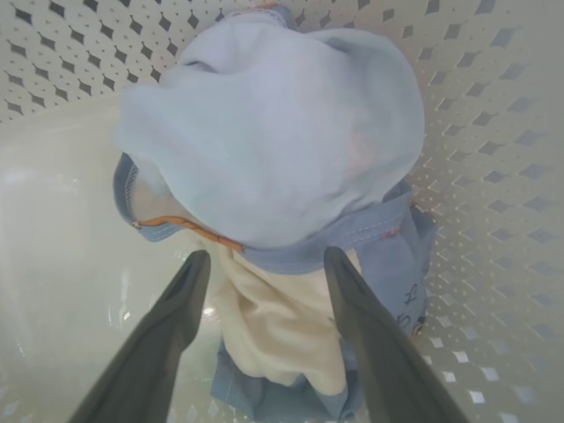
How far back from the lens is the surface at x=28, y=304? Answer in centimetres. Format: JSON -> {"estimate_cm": 16.5}
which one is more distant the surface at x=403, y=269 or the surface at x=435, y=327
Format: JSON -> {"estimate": "surface at x=435, y=327"}
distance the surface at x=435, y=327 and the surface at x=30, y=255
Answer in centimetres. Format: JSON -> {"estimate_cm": 28.3}
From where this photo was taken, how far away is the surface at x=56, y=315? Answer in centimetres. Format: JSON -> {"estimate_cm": 16.9}
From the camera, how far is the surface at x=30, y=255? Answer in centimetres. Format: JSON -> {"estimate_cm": 16.5}
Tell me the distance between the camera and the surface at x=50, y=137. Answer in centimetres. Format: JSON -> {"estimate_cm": 15.3}
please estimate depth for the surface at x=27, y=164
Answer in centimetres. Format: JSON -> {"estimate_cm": 15.6}
